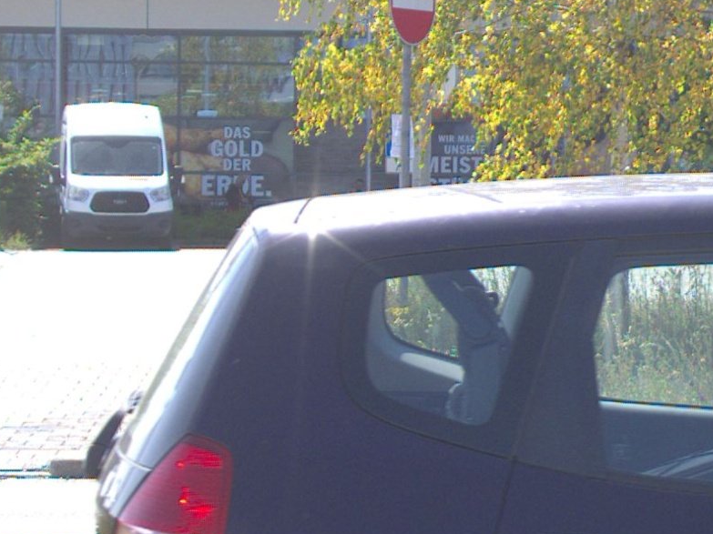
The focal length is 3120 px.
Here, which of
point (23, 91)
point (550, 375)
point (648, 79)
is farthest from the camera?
point (23, 91)

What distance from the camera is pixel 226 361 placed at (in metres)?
5.23

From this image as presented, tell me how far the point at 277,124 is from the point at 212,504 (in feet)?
209

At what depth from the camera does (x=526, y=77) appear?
2309 cm

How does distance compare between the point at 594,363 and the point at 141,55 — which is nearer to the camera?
the point at 594,363

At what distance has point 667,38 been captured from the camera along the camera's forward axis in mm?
23176

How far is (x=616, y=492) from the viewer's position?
18.1 feet

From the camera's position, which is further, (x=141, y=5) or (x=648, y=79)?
(x=141, y=5)

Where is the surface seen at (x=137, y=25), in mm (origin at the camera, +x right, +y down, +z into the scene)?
(-4774, -5262, 68528)

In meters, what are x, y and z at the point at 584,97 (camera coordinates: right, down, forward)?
(1.68, -1.25, 23.01)

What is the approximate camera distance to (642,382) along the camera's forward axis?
5.16 meters

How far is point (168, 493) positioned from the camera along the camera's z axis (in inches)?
204

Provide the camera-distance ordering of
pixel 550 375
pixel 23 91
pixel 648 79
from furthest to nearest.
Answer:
pixel 23 91 → pixel 648 79 → pixel 550 375

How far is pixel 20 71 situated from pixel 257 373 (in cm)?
6264

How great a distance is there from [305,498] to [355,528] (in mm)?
1108

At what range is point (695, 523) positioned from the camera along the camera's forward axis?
16.9 ft

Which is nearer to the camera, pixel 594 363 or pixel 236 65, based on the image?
pixel 594 363

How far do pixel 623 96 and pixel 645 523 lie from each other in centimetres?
1733

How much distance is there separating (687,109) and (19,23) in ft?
153

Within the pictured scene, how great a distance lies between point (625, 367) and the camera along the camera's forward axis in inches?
236

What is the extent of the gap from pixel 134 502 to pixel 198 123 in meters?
63.7

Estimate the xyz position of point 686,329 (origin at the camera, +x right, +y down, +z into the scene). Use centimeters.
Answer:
(58, 11, 550)

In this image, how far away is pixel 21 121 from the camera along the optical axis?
68491 millimetres
